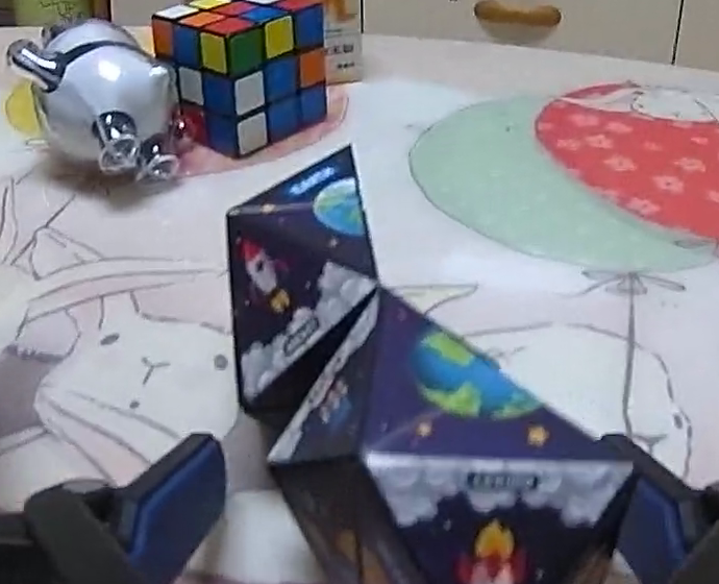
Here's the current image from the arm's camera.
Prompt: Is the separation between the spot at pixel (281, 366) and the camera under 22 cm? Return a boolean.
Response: True

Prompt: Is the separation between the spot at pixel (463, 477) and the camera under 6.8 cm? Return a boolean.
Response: False

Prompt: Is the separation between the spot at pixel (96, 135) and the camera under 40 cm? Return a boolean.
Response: True

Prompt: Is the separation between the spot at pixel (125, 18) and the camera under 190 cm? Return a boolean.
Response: True

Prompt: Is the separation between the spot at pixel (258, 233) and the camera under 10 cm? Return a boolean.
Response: False

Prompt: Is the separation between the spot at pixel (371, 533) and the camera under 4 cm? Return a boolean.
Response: False

